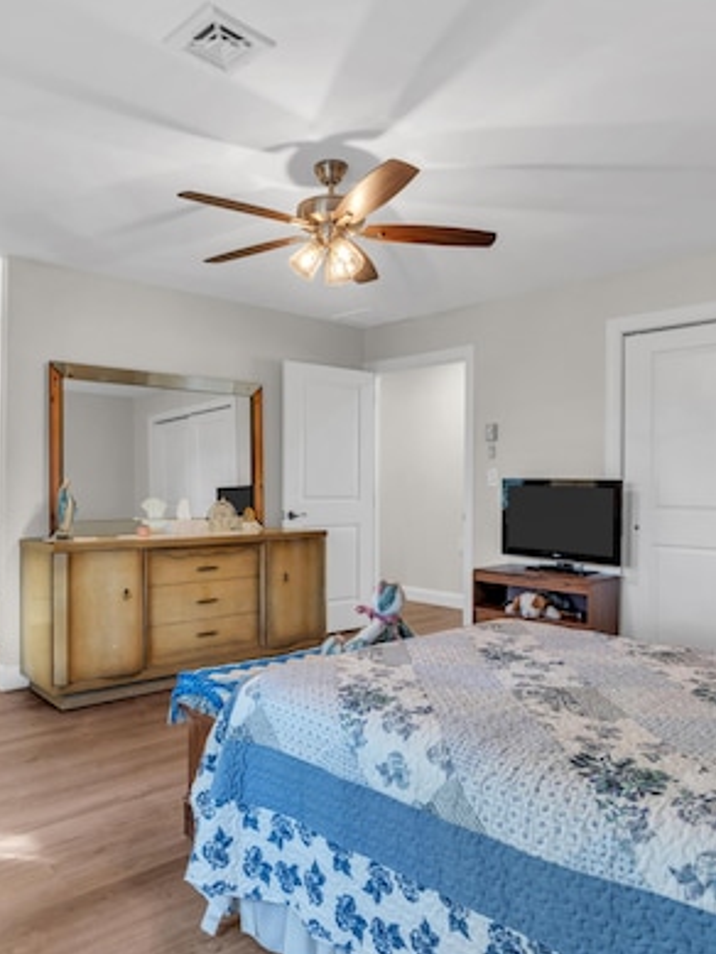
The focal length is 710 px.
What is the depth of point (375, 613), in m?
2.504
